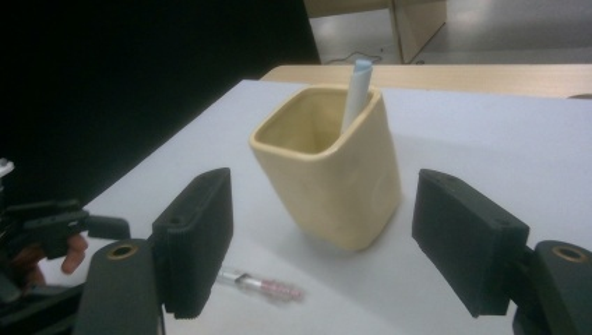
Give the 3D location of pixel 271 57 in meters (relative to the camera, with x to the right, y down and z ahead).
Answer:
(-0.110, -0.505, 1.399)

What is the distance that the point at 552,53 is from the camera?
1411mm

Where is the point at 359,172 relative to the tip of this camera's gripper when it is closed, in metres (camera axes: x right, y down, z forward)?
(0.034, -0.003, 0.091)

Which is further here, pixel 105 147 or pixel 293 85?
pixel 105 147

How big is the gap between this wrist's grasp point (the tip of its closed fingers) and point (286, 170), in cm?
10.0

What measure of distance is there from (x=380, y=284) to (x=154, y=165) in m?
0.416

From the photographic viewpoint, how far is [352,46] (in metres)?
2.227

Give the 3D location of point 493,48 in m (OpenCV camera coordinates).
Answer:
(1.060, -0.638, 1.610)

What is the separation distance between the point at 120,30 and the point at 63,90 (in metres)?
0.273

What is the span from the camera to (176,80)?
46.67 inches

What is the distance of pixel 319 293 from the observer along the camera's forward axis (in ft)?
0.789

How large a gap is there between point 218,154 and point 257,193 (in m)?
0.131

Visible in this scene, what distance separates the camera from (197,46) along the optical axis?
1222mm

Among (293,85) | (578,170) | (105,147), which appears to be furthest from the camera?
(105,147)

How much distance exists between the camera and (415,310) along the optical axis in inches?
8.16

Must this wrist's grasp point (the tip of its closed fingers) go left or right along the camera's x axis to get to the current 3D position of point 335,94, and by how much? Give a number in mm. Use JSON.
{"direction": "right", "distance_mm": 24}

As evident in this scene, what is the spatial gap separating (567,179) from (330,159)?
200mm

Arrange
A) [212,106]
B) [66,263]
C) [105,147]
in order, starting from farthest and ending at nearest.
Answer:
1. [105,147]
2. [212,106]
3. [66,263]

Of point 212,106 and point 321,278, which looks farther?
point 212,106

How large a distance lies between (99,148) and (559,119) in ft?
3.931

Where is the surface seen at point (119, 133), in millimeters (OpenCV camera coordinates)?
(-628, -122, 1078)

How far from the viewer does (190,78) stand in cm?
122.2

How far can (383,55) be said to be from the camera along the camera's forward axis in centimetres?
198.2

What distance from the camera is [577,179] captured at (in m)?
0.233

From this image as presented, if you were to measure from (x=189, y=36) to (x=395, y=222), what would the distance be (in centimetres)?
120.1

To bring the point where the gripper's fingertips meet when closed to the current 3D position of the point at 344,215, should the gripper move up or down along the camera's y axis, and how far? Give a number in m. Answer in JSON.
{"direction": "down", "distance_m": 0.028}

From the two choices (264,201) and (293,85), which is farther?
(293,85)
